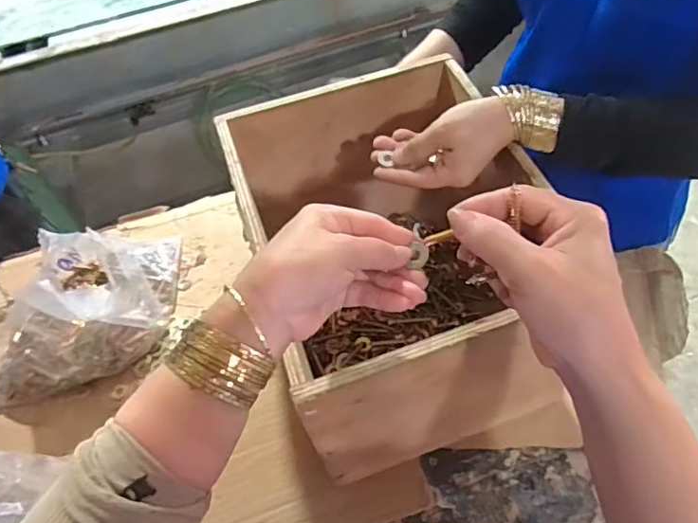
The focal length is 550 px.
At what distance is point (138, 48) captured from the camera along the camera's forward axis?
4.958 ft

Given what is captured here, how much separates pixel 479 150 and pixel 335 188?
0.245m

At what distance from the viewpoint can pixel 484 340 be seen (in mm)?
395

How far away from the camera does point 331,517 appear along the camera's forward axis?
1.819 feet

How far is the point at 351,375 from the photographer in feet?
1.251

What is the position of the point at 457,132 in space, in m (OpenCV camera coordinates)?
(0.095, -0.113, 0.471)

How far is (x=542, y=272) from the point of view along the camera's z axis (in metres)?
0.263

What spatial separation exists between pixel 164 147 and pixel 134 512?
6.308ft

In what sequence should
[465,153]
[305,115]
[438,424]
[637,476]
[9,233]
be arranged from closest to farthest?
[637,476] → [465,153] → [438,424] → [305,115] → [9,233]

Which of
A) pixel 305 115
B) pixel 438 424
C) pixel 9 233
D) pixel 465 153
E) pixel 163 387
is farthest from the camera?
pixel 9 233

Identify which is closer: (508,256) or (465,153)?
(508,256)

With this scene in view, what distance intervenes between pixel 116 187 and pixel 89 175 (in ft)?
0.298

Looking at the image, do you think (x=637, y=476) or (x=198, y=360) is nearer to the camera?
(x=637, y=476)

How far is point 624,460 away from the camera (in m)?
0.257

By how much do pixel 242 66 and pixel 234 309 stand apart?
4.851 ft

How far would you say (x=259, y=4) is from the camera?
149.1 centimetres

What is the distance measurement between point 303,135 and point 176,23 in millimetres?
1062

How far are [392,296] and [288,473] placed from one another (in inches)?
12.65

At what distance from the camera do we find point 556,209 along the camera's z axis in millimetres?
283

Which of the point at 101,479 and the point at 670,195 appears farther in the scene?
the point at 670,195

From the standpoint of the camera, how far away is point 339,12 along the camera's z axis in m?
1.592

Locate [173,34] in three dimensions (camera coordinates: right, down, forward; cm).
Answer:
(-46.8, -60.9, 149.9)

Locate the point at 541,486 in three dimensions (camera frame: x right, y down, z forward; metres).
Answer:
(0.198, 0.231, 0.546)
